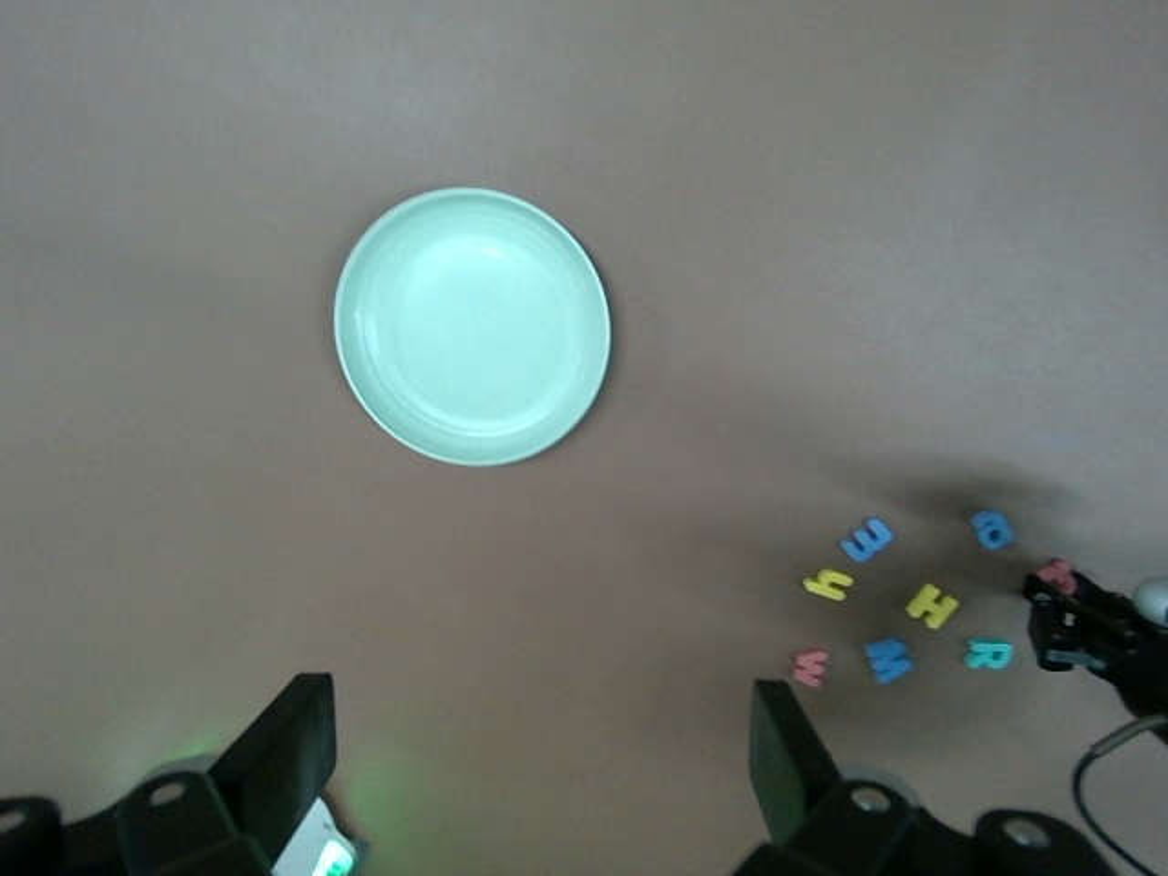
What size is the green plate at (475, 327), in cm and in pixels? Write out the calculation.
Real span: about 20.0 cm
Opposite edges: (473, 188), (473, 466)
Span in the image = 466 - 188 = 278 px
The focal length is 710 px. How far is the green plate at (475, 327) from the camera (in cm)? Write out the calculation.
Distance = focal length * real span / span in the image = 710 * 20.0 / 278 = 51.1 cm
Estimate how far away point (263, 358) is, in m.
0.541
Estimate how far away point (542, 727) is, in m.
0.638
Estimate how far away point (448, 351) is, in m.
0.536
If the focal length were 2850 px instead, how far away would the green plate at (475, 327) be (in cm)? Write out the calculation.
Distance = focal length * real span / span in the image = 2850 * 20.0 / 278 = 205.0 cm
